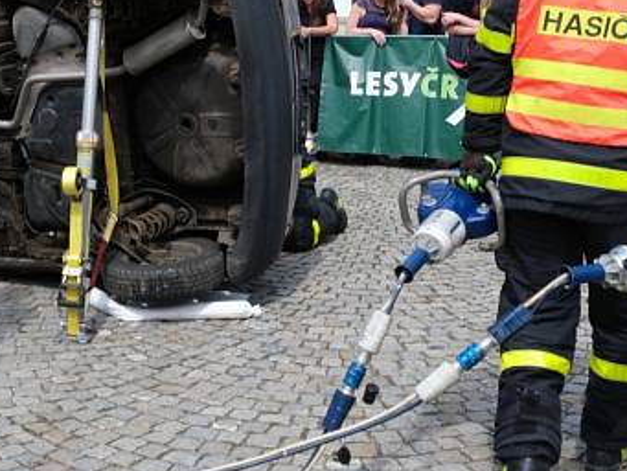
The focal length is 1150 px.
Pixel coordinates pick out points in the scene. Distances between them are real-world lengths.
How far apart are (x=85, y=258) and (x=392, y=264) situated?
2.38 m

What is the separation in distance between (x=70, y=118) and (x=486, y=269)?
279 cm

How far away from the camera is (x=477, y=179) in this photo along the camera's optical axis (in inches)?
152

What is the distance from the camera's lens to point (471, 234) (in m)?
3.83

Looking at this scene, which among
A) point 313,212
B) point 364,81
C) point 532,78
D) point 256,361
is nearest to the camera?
point 532,78

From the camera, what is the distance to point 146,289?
5.60 m

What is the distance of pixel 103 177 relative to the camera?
5.90m

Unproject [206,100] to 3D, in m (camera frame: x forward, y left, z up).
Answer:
(5.88, 0.55, 0.70)

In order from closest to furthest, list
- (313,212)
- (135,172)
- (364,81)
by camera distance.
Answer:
(135,172), (313,212), (364,81)

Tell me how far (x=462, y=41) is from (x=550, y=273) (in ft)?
21.4

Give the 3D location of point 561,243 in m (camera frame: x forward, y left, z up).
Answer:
(3.90, -0.81, -0.03)

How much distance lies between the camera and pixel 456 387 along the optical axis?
194 inches

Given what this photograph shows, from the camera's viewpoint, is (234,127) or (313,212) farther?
(313,212)

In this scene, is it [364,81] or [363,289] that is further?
[364,81]

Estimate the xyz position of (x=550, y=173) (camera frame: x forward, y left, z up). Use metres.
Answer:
(3.75, -0.75, 0.20)

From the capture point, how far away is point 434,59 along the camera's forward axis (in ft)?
36.3

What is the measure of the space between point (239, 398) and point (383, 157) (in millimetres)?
6994

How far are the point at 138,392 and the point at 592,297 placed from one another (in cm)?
188

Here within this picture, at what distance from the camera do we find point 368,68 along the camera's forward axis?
11375 millimetres

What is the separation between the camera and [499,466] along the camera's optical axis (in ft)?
13.4

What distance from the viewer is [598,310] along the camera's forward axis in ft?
13.0

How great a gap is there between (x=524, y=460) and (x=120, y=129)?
308 cm

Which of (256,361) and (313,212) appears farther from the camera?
(313,212)
